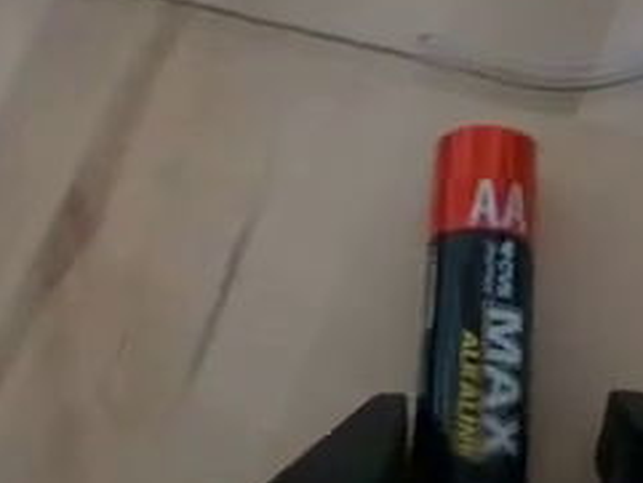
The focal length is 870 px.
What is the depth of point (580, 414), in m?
0.111
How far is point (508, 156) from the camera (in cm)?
11.2
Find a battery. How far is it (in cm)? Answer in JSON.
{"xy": [473, 404], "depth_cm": 10.1}
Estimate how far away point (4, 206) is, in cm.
13.3
